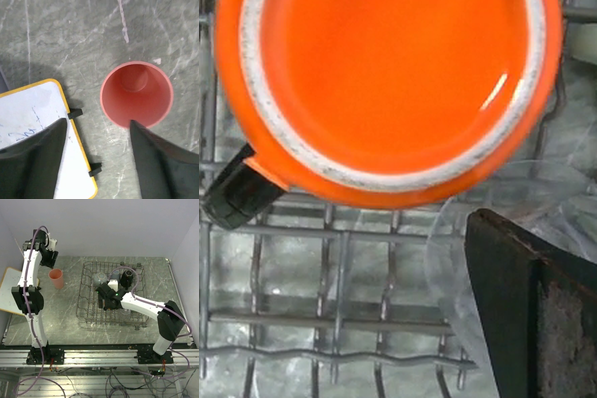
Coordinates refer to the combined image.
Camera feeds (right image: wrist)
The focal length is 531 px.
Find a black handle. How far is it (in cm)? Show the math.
Pixel: (244, 193)
Endpoints: (221, 171), (257, 214)
Apparent size = √((257 − 221)² + (214 − 171)²) = 56 px
Physical size ≈ 1.8 cm
Depth = focal length × physical size / apparent size = 531 × 1.8 / 56 = 17.1 cm
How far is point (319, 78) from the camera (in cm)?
12.3
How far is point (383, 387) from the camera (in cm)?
25.5
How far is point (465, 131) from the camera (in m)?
0.126
